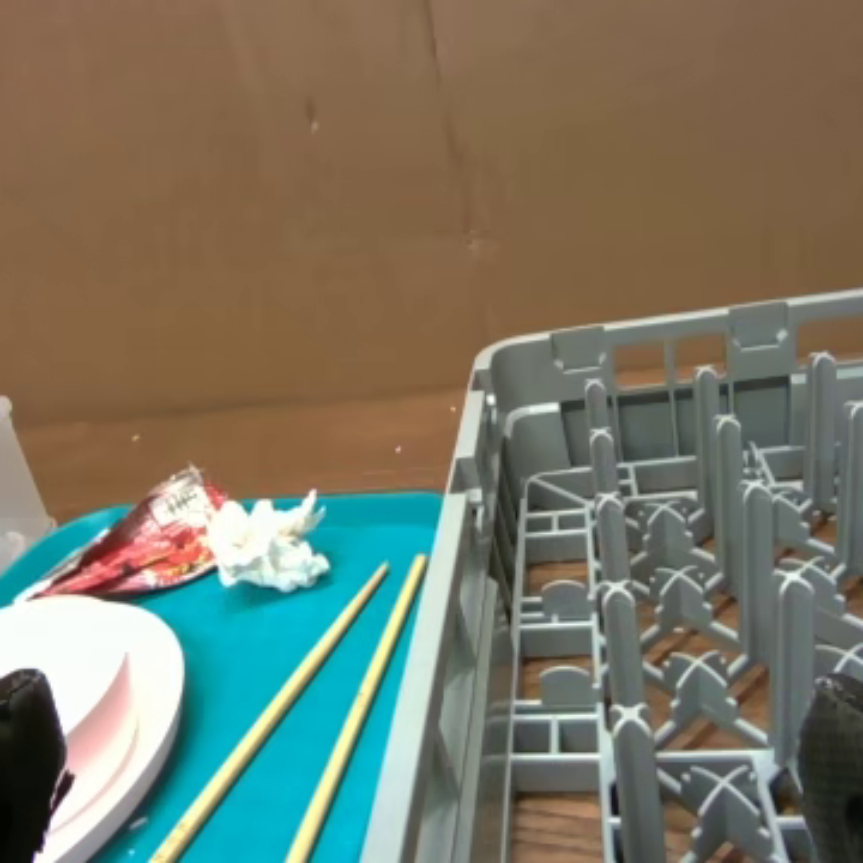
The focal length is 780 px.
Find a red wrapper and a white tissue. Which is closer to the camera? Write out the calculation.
Red wrapper: pixel (149, 554), depth ≈ 46.2 cm
White tissue: pixel (260, 547), depth ≈ 41.3 cm
Comparison: 41.3 < 46.2
Answer: white tissue
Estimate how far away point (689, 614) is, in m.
0.334
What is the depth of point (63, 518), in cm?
58.0
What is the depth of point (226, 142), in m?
0.599
